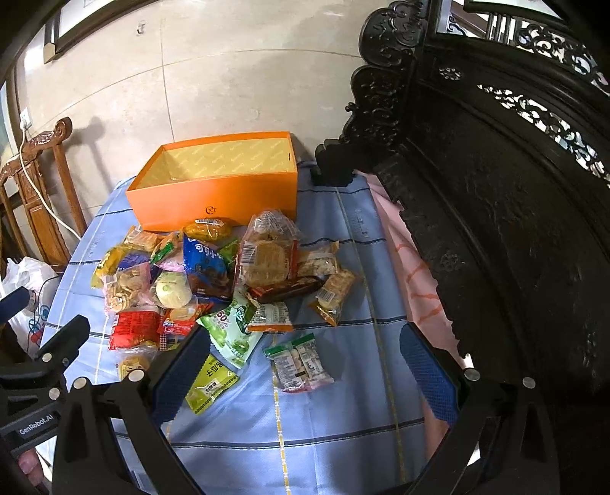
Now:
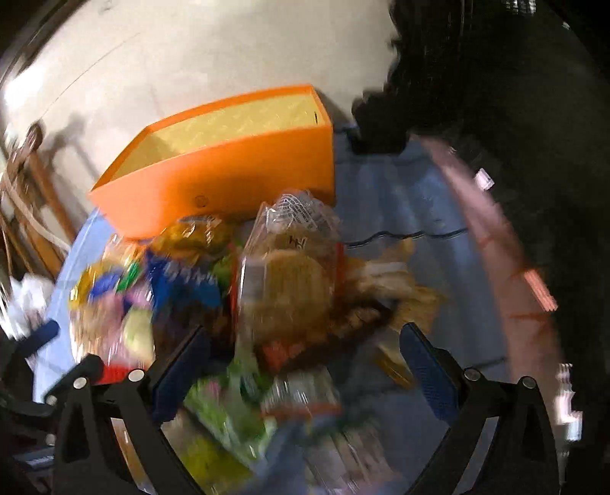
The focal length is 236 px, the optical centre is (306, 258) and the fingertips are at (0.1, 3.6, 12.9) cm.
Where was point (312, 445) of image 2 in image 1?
[276, 353]
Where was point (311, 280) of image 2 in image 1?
[278, 257]
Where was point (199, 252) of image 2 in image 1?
[208, 243]
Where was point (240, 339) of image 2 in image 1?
[237, 289]
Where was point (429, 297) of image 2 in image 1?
[347, 274]
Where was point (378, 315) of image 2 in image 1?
[316, 282]
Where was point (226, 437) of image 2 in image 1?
[225, 349]
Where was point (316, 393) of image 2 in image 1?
[280, 318]
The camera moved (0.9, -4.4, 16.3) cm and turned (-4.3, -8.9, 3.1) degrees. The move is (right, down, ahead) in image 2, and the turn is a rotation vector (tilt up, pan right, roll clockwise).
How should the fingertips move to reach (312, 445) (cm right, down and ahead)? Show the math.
Same point in image 1: (276, 353)
Lens distortion: too large to triangulate
Depth ≈ 14.4 cm
Right of the camera ≈ 0.4 cm
Down from the camera ≈ 14.9 cm
From the fingertips = (right, down, depth) - fingertips = (0.4, 14.9, 14.4) - (0.1, 3.6, 12.9) = (0.3, 11.3, 1.5) cm
Would the fingertips close on that exact spot? no
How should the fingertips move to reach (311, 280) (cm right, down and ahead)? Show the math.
Same point in image 1: (278, 257)
Lens distortion: small
With the camera's turn undone = (278, 257) rotated by (4.3, 8.9, -3.1) degrees = (314, 240)
Shift in y = 240 - 280 = -40 px
Pixels from centre = 240 - 258 = -18 px
Depth = (focal length * move down - pixels from centre * move ahead) / shift = (236 * (-4.4) - (-18) * 16.3) / (-40) = (-1038.4 - (-293.4)) / (-40) = -745 / (-40) = 18.6 cm
Right of the camera = (x - centre x) * depth / focal length = (311 - 306) * 18.6 / 236 = 0.4 cm
Down from the camera = (y - centre y) * depth / focal length = (280 - 258) * 18.6 / 236 = 1.7 cm
From the fingertips = (right, down, depth) - fingertips = (0.4, 1.7, 18.6) - (0.1, 3.6, 12.9) = (0.3, -1.9, 5.7) cm
Would the fingertips close on that exact spot? no
